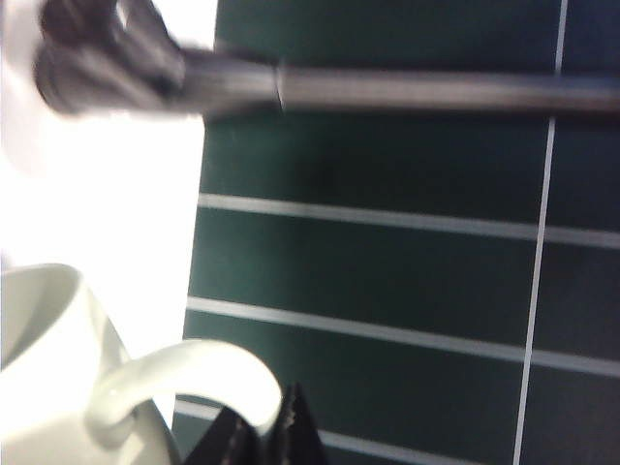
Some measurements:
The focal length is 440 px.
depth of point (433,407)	0.293 m.
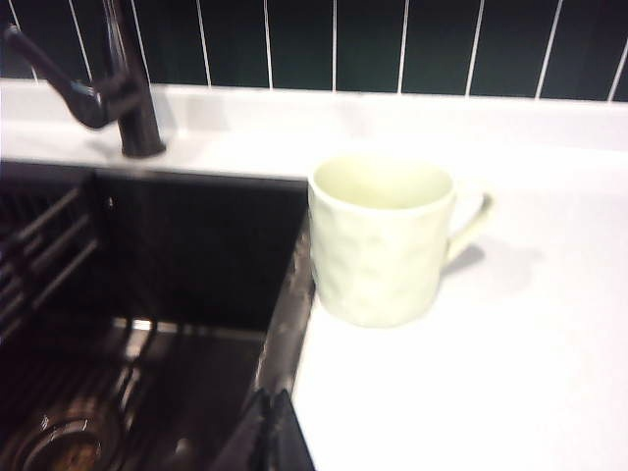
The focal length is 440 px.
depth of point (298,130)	0.558 m.
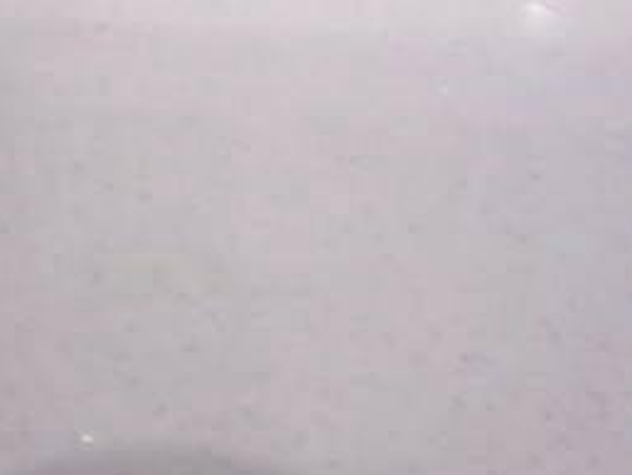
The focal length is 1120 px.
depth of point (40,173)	0.243 m.
